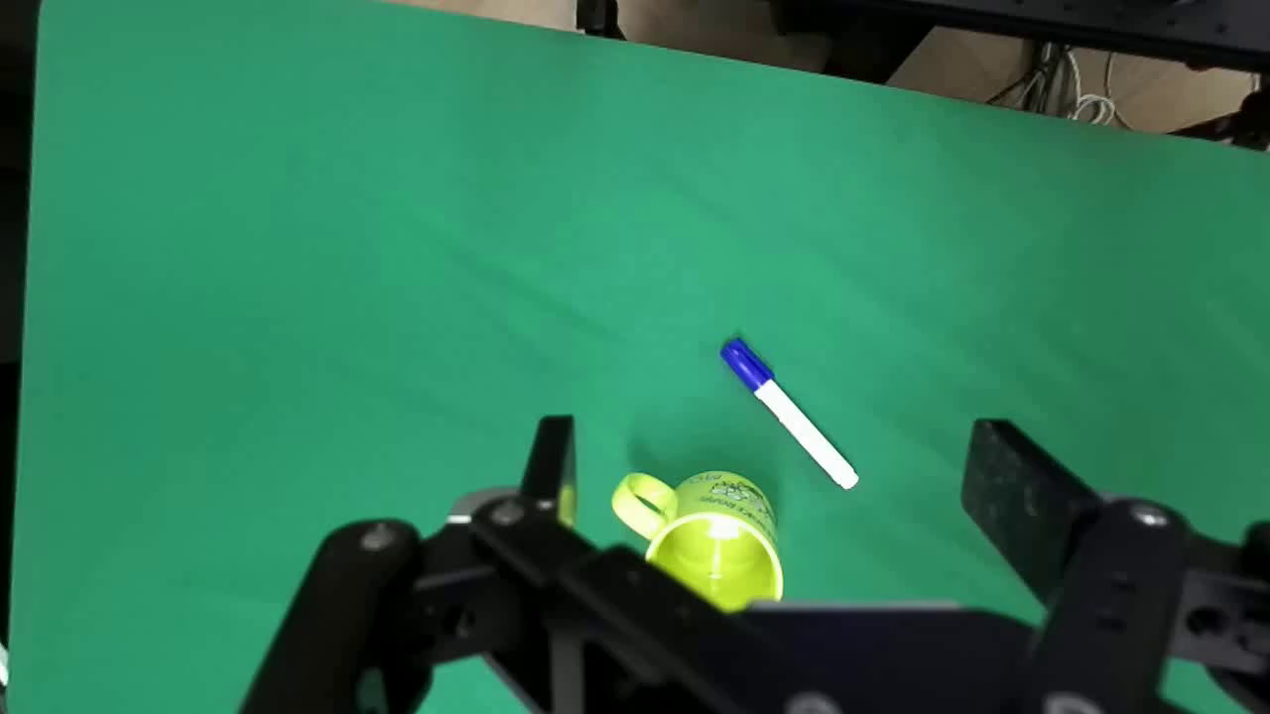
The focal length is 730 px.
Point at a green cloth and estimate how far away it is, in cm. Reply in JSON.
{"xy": [298, 247], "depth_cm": 55.7}
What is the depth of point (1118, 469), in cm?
49.3
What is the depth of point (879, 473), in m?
0.52
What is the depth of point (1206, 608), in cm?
11.3
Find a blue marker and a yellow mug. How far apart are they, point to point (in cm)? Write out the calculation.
Blue marker: at (792, 416), depth ≈ 50.3 cm
Yellow mug: at (720, 545), depth ≈ 53.4 cm
Difference across the image ≈ 10.8 cm
Depth difference = 53.4 - 50.3 = 3.1 cm
Total distance = √(difference across the image² + depth difference²) = √(10.8² + 3.1²) = 11.2 cm
